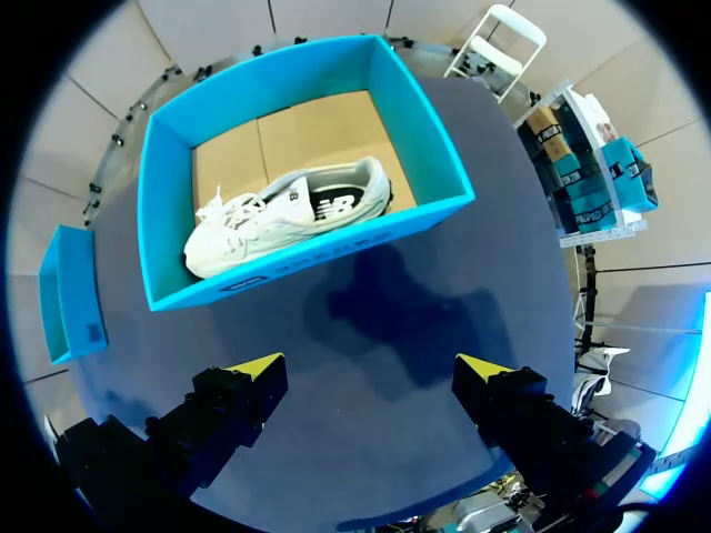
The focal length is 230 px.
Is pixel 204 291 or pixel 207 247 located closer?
pixel 204 291

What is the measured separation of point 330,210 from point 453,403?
37.3 centimetres

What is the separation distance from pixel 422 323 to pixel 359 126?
0.34 m

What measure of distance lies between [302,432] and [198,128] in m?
0.55

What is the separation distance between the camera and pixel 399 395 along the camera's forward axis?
33.8 cm

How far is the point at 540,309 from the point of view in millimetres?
379

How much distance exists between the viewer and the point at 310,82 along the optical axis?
283mm

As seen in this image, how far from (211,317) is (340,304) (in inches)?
8.42

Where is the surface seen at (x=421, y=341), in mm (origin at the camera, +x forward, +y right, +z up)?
(345, 78, -105)

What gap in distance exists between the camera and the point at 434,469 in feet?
1.12

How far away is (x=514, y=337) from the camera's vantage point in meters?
0.37

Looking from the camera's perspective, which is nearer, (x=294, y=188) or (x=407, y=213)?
(x=407, y=213)

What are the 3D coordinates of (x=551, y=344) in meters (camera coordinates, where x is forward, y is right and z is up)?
(0.383, 0.395, -0.156)

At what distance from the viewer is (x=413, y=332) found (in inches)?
13.55

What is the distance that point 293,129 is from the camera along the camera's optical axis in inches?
12.87

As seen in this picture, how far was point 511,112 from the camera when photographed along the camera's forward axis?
4.371 ft

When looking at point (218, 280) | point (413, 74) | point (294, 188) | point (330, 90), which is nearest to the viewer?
point (218, 280)

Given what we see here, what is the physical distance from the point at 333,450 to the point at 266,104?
611mm

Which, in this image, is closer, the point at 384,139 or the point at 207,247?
the point at 207,247

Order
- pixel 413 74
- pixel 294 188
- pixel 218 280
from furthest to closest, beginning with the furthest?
1. pixel 413 74
2. pixel 294 188
3. pixel 218 280

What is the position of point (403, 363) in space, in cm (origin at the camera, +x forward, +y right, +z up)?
(34.1, 5.1, -14.0)

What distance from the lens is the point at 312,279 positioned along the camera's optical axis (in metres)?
0.33

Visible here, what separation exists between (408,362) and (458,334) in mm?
93
